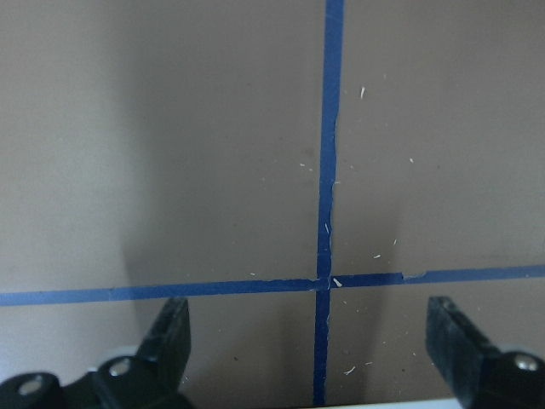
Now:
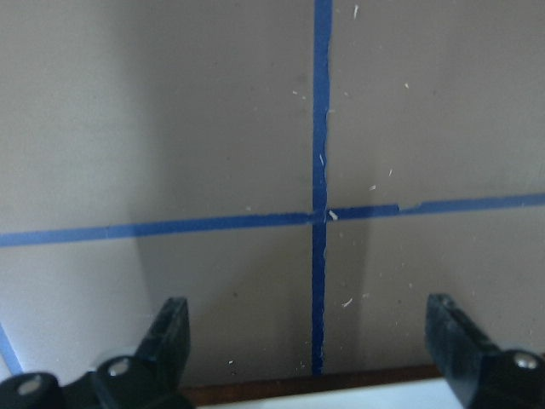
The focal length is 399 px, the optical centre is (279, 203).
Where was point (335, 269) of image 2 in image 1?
[338, 336]
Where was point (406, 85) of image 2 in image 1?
[411, 160]
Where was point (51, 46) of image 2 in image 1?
[69, 118]
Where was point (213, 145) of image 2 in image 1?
[220, 212]
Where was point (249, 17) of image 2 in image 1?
[260, 95]
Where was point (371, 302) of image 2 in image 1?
[375, 370]
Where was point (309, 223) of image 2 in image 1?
[313, 290]
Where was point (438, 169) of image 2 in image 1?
[443, 240]
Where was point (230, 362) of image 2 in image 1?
out of view
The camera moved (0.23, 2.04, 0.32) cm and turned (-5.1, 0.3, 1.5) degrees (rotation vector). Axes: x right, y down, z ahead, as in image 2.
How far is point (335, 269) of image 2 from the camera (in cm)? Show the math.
In image 1: (338, 336)
Lens distortion: small
With the camera's turn undone = (338, 336) rotated by (5.1, -0.3, -1.5) degrees = (337, 296)
Disparity in y = 296 - 269 = 27 px
Pixels from centre = 296 - 203 = 93 px
Depth = (focal length * move down - pixels from centre * move ahead) / disparity = (399 * 2.04 - 93 * 0.32) / 27 = (813.96 - 29.76) / 27 = 784.2 / 27 = 29.0 cm
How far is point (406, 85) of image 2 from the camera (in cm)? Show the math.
In image 1: (411, 160)
Lens distortion: small
With the camera's turn undone = (411, 160) rotated by (5.1, -0.3, -1.5) degrees = (409, 120)
Disparity in y = 120 - 85 = 35 px
Pixels from centre = 120 - 203 = -83 px
Depth = (focal length * move down - pixels from centre * move ahead) / disparity = (399 * 2.04 - (-83) * 0.32) / 35 = (813.96 - (-26.56)) / 35 = 840.52 / 35 = 24.0 cm
